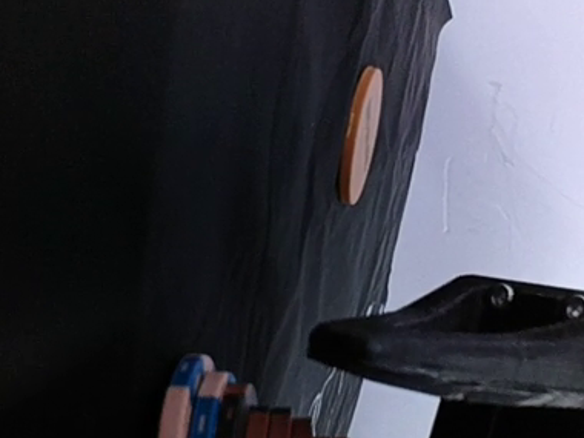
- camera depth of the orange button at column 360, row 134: 6.3 inches.
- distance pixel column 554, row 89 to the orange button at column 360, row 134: 19.2 inches.
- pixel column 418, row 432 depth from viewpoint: 26.0 inches.
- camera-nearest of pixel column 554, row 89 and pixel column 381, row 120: Pixel column 381, row 120.
